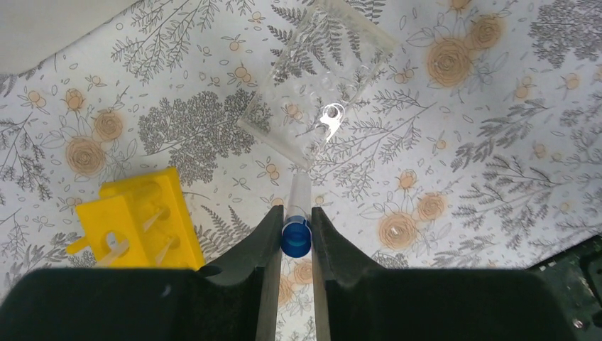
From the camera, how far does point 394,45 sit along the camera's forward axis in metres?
0.283

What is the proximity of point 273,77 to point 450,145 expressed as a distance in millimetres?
185

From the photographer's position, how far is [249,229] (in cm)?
31.8

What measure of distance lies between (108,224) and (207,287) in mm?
228

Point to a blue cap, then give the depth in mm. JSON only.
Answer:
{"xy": [297, 238], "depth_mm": 128}

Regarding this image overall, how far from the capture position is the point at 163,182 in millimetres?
294

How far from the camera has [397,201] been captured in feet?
1.024

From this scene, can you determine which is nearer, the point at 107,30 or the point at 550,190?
the point at 107,30

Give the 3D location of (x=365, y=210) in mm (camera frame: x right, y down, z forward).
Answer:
(64, 38, 314)

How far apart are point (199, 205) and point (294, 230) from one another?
211 millimetres

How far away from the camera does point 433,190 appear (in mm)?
310

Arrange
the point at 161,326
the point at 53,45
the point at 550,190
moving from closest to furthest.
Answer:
the point at 161,326
the point at 53,45
the point at 550,190

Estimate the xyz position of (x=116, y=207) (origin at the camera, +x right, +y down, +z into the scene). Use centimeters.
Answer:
(-13.5, 2.5, 21.9)

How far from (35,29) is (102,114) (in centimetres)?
8.8

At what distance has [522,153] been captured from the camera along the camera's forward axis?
0.302 m

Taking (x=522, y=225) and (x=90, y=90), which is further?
(x=522, y=225)

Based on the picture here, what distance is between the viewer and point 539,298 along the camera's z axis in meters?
0.032

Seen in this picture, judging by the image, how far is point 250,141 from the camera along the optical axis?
30.0 centimetres
